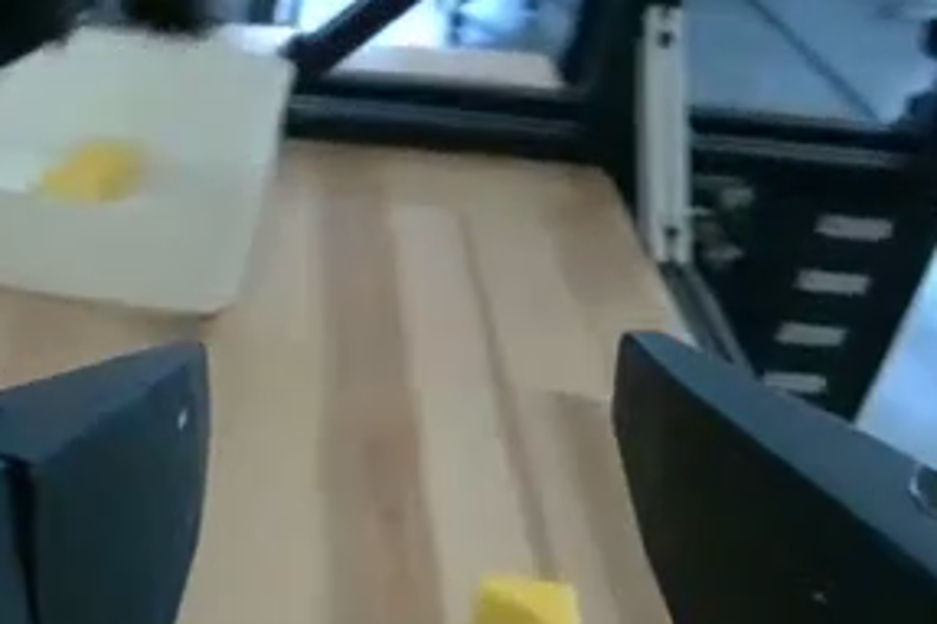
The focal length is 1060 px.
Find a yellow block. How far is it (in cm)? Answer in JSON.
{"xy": [96, 174], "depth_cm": 56.1}
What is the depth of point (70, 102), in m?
0.574
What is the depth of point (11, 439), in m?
0.072
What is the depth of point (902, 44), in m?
3.534
